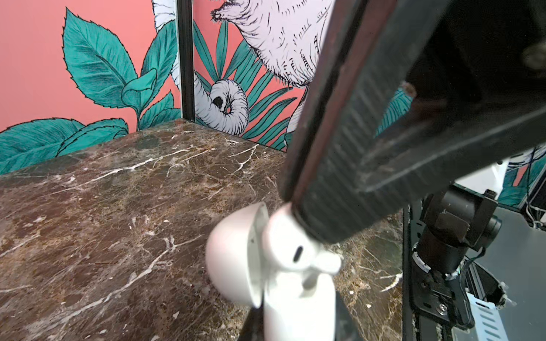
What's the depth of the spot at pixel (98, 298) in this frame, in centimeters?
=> 32.2 cm.
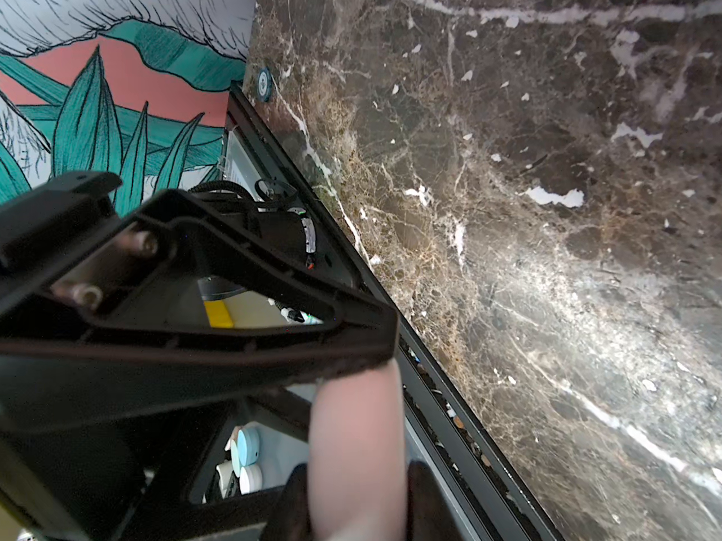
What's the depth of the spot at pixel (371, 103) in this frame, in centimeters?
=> 32.0 cm.
